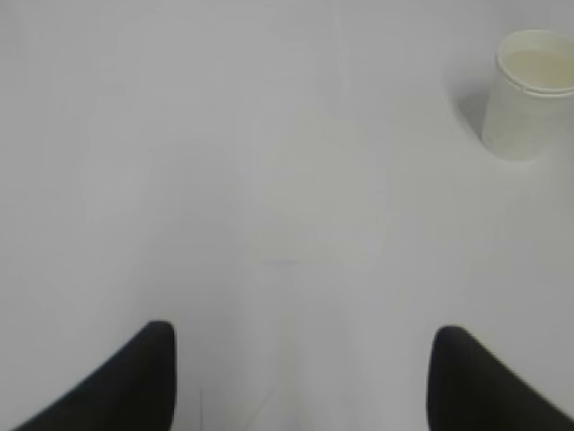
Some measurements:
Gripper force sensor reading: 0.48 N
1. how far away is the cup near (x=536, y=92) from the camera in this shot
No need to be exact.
397 mm.
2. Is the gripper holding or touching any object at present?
The gripper is not holding or touching any object.
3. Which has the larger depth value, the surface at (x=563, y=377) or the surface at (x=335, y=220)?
The surface at (x=335, y=220).
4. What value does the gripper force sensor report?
The gripper force sensor reports 0.48 N.
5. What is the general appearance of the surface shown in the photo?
A plain, pale, smooth surface
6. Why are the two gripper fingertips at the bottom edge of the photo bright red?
They are black, not red.
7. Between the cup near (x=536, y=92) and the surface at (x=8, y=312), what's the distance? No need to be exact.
404 mm.
